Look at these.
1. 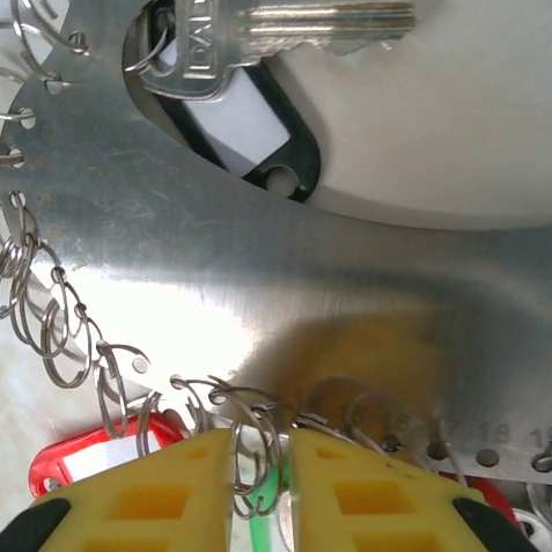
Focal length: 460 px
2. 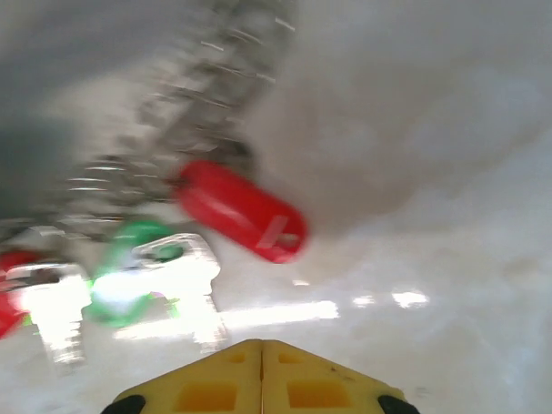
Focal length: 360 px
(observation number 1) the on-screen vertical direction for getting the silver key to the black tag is down
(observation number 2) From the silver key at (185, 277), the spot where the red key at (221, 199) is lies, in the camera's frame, 0.6 inches right, 1.1 inches up and 0.6 inches back.
